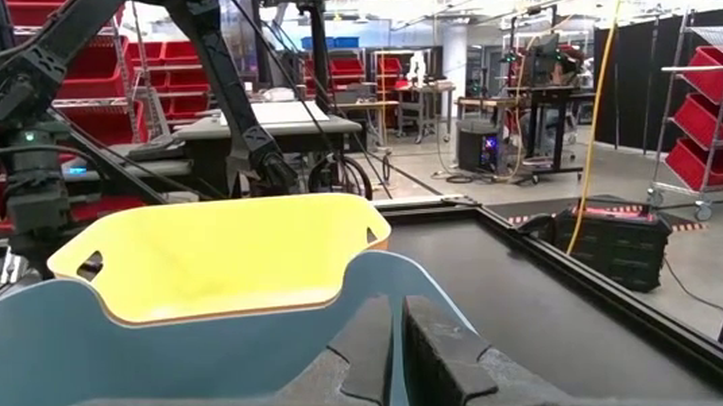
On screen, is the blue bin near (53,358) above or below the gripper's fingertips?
In the picture, the blue bin near (53,358) is below the gripper's fingertips.
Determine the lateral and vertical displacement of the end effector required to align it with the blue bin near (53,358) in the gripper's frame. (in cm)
It's 21.8 cm to the left and 12.8 cm down in the gripper's frame.
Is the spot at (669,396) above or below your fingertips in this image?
In the image, the spot at (669,396) is below the fingertips.
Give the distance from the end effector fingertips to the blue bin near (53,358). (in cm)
That's about 29.6 cm.
